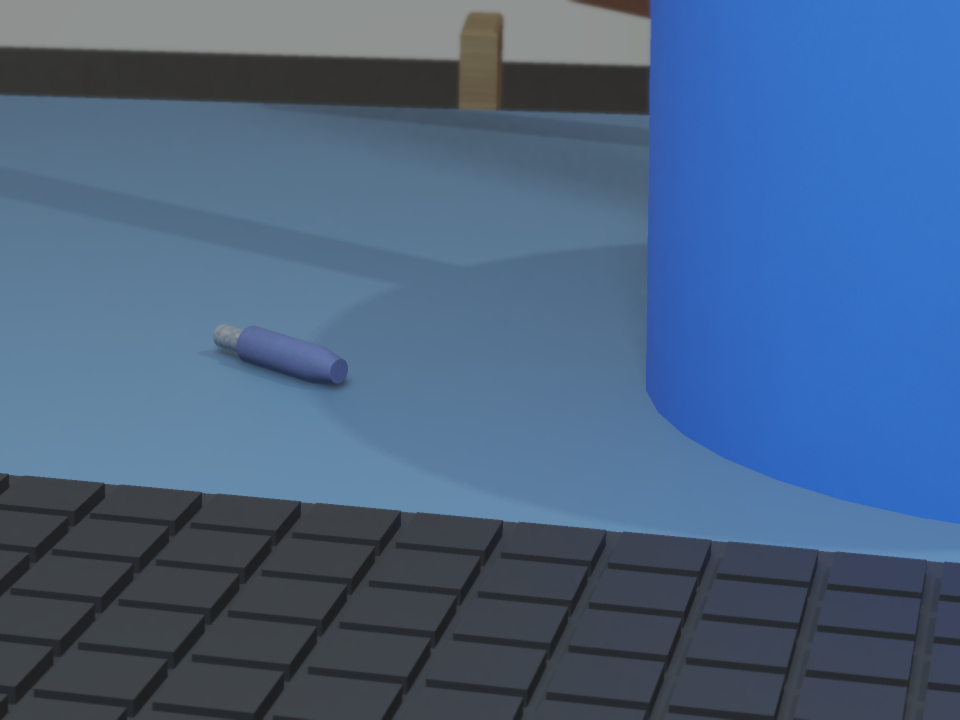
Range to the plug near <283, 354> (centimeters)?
Around 61.4 centimetres.
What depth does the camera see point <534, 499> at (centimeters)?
Around 54.1 centimetres.
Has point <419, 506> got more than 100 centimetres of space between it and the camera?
No.
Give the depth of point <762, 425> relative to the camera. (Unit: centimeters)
Around 55.6 centimetres.
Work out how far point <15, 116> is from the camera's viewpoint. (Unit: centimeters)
Around 90.0 centimetres.
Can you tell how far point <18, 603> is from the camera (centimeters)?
Around 43.7 centimetres.
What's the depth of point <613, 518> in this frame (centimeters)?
Around 53.1 centimetres.
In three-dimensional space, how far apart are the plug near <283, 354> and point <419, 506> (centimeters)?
Around 9.1 centimetres.
